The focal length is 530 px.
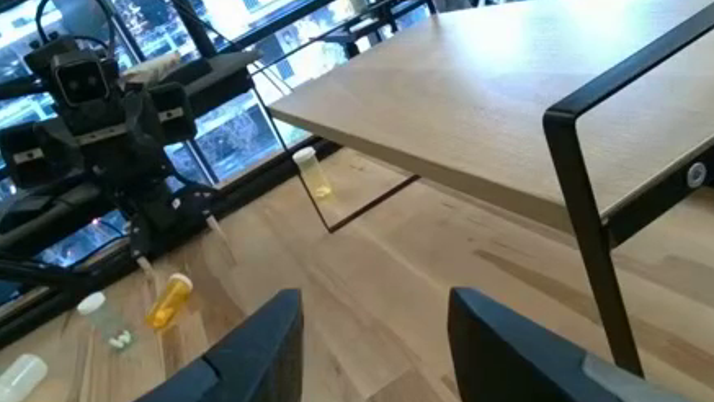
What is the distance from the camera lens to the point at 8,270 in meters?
0.648

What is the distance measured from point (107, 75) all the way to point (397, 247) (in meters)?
0.360

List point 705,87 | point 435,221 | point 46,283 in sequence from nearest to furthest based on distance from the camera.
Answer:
point 705,87, point 435,221, point 46,283

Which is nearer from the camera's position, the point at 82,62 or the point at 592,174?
the point at 592,174

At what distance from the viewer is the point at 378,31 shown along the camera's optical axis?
249.9 cm

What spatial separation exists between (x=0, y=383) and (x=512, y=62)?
56.3 cm

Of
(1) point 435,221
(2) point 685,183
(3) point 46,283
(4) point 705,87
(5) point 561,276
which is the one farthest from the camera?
(3) point 46,283

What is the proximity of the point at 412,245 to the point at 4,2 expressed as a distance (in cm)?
350.9

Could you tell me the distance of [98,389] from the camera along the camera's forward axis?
47.3 centimetres

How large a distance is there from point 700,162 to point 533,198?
0.154ft

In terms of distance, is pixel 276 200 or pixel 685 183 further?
pixel 276 200

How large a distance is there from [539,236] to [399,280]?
0.370ft

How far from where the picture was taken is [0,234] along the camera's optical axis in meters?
0.982

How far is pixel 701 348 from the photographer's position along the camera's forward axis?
10.70 inches

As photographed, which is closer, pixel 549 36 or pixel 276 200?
pixel 549 36

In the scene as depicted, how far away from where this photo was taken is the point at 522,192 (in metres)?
0.177

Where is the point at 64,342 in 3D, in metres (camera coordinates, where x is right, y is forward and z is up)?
(-0.343, 0.597, -0.165)

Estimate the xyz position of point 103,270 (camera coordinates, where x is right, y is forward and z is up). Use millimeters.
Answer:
(-342, 696, -94)

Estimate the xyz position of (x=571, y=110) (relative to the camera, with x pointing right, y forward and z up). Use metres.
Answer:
(0.054, 0.138, 0.023)

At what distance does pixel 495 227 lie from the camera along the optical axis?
1.435 ft

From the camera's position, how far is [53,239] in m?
1.000

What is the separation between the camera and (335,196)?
2.068 ft
